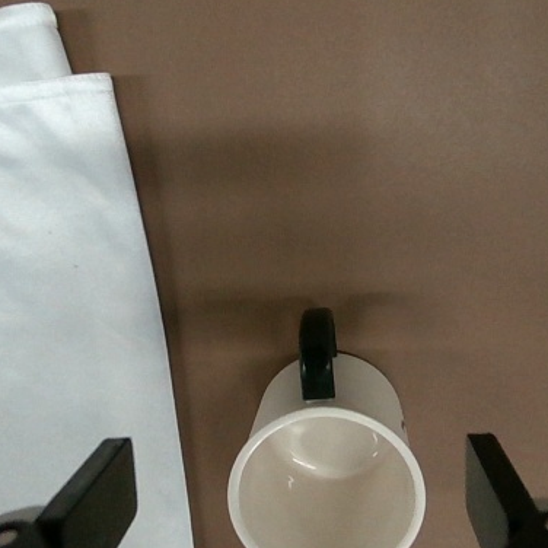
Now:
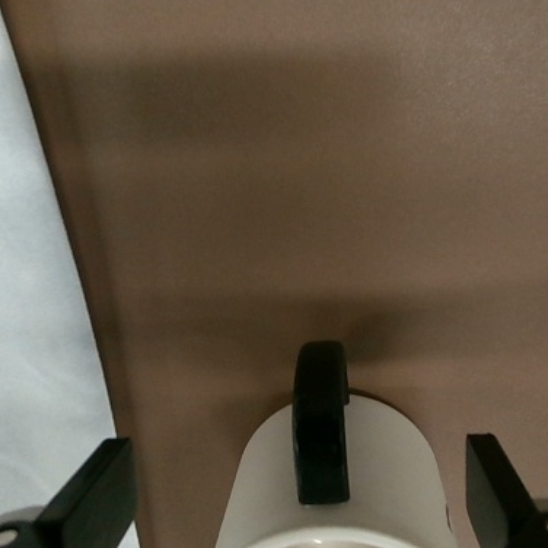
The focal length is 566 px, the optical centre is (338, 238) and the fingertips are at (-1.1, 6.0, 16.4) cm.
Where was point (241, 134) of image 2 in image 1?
[264, 177]
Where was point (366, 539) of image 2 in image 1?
[346, 416]
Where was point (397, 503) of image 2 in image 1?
[367, 403]
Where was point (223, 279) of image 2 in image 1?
[251, 274]
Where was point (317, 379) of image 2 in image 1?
[314, 326]
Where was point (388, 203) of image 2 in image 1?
[363, 221]
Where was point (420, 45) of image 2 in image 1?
[380, 116]
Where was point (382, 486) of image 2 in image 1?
[358, 397]
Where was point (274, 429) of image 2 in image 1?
[285, 376]
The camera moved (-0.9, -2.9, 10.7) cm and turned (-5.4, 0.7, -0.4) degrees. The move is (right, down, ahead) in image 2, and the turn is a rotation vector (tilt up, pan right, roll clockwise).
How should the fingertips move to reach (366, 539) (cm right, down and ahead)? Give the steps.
Same point in image 1: (346, 416)
Lens distortion: small
Corrected for the turn = (346, 416) rotated by (5.4, -0.7, 0.4) degrees = (338, 359)
Parallax in y = 359 - 539 = -180 px
Pixels from centre = 359 - 238 = 121 px
Depth = (focal length * move down - pixels from centre * move ahead) / parallax = (566 * (-2.9) - 121 * 10.7) / (-180) = (-1641.4 - 1294.7) / (-180) = -2936.1 / (-180) = 16.3 cm
Right of the camera = (x - centre x) * depth / focal length = (366 - 338) * 16.3 / 566 = 0.8 cm
Down from the camera = (y - centre y) * depth / focal length = (539 - 238) * 16.3 / 566 = 8.7 cm
Offset = (right, down, depth) - fingertips = (0.8, 8.7, 16.3) - (-1.1, 6.0, 16.4) = (1.9, 2.7, -0.1) cm
If I closed now, would that point be between the fingertips? no
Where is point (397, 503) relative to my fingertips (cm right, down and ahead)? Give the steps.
Same point in image 1: (367, 403)
Lens distortion: small
Corrected for the turn = (367, 403) rotated by (5.4, -0.7, 0.4) degrees = (359, 347)
Parallax in y = 347 - 503 = -156 px
Pixels from centre = 347 - 238 = 109 px
Depth = (focal length * move down - pixels from centre * move ahead) / parallax = (566 * (-2.9) - 109 * 10.7) / (-156) = (-1641.4 - 1166.3) / (-156) = -2807.7 / (-156) = 18.0 cm
Right of the camera = (x - centre x) * depth / focal length = (397 - 338) * 18.0 / 566 = 1.9 cm
Down from the camera = (y - centre y) * depth / focal length = (503 - 238) * 18.0 / 566 = 8.4 cm
Offset = (right, down, depth) - fingertips = (1.9, 8.4, 18.0) - (-1.1, 6.0, 16.4) = (3.0, 2.4, 1.6) cm
If I closed now, would that point be between the fingertips? no
